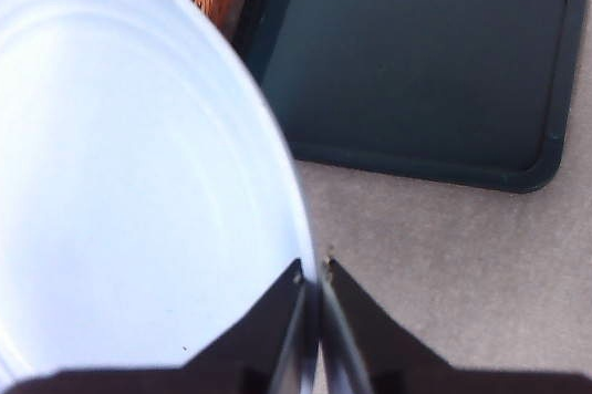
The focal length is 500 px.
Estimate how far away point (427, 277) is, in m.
0.327
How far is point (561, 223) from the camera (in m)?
0.311
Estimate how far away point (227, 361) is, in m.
0.081
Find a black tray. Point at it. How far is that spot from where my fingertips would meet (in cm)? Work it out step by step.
Where the fingertips would meet: pixel (313, 271), depth ≈ 13.4 cm
Black tray: pixel (414, 74), depth ≈ 36.9 cm
Forward = object depth - fingertip depth = 36.9 - 13.4 = 23.5 cm
Right of the fingertips ≈ 7.4 cm
Down from the fingertips ≈ -10.0 cm
Straight-line distance = √(forward² + right² + down²) = √(23.5² + 7.4² + (-10.0)²) = 26.6 cm
